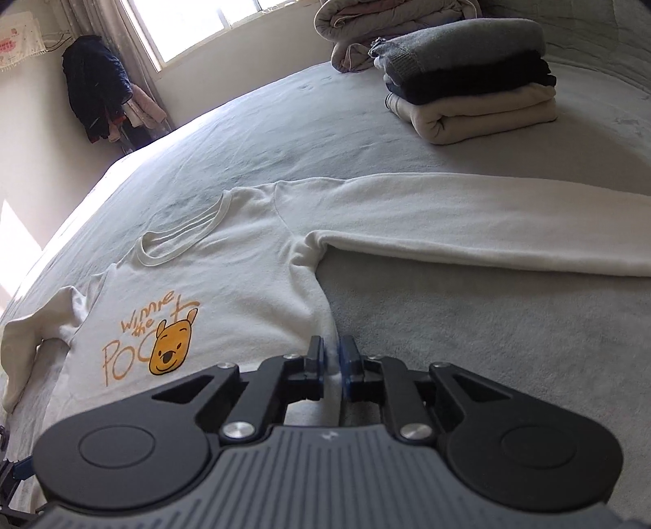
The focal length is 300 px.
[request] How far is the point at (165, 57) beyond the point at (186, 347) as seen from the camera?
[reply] 1660mm.
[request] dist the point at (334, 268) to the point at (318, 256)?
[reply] 17mm.
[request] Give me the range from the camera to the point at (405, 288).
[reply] 183mm.
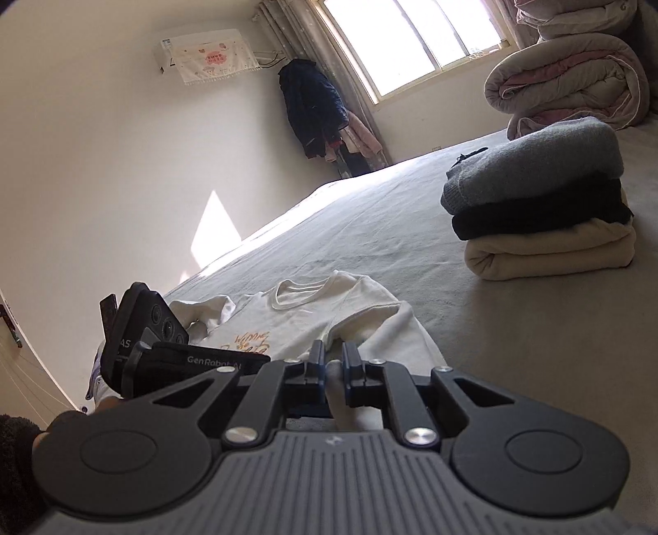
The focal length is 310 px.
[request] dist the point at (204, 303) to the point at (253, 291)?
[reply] 122mm.
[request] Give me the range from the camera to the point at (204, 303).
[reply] 644mm.
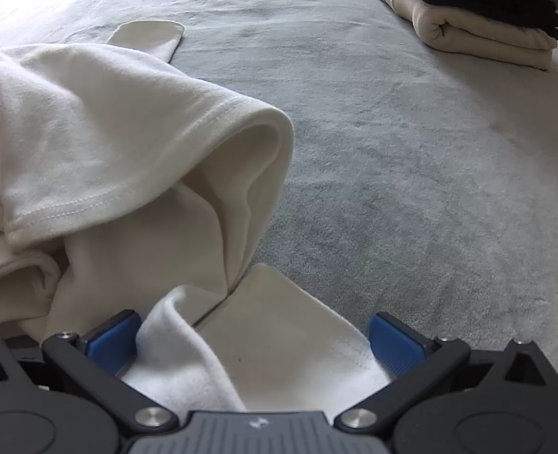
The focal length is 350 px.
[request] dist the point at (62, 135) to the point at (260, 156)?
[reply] 97mm.
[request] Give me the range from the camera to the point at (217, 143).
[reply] 137mm.
